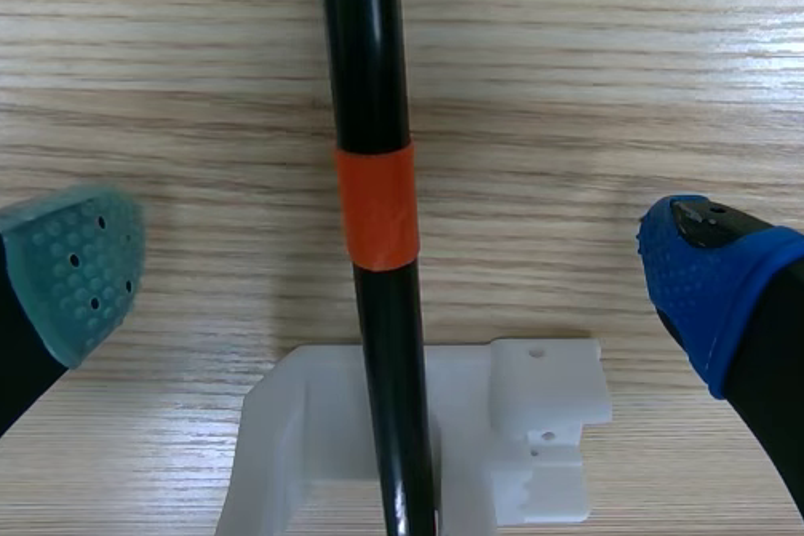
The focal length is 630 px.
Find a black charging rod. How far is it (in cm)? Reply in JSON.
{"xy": [362, 23], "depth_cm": 9.1}
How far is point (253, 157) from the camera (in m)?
0.132
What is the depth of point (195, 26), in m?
0.116
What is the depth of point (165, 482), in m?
0.191
